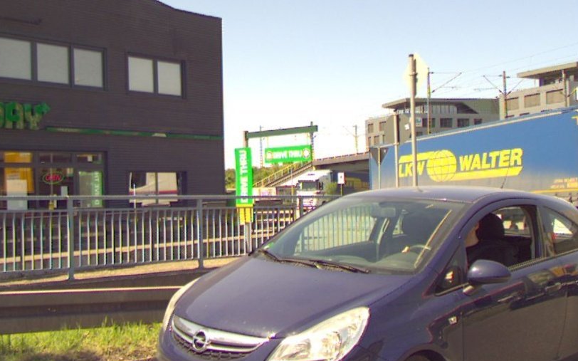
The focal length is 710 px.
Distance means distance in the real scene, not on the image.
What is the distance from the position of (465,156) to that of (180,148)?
12.8 meters

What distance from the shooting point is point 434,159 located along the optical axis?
3135 cm

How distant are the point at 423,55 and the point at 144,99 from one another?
42.6 ft

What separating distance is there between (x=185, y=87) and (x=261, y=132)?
424 centimetres

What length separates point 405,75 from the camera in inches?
387

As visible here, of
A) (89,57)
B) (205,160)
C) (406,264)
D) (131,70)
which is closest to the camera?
(406,264)

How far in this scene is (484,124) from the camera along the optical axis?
93.3ft

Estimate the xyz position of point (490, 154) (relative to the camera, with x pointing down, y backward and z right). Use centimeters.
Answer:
(-92, -2807, 745)

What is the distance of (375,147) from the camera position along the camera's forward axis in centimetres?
2903

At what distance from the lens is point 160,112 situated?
70.8 feet

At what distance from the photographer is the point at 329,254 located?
4.79 m

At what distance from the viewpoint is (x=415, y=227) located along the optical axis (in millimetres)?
5878

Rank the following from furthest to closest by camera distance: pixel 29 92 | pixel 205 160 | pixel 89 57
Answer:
1. pixel 205 160
2. pixel 89 57
3. pixel 29 92

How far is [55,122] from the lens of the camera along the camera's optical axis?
1849 centimetres

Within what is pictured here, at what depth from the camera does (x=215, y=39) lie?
77.5ft

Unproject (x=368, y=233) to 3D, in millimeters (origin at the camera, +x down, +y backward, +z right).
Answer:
(439, -6249, 663)

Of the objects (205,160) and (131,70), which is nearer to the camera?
(131,70)

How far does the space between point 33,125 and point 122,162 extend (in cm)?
319

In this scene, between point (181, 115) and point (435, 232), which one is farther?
point (181, 115)

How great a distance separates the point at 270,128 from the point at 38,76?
641 cm

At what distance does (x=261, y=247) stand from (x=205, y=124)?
1842cm

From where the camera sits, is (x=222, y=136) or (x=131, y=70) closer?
(x=131, y=70)

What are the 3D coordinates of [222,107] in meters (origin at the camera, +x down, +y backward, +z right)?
(-2.36, -23.80, -2.28)
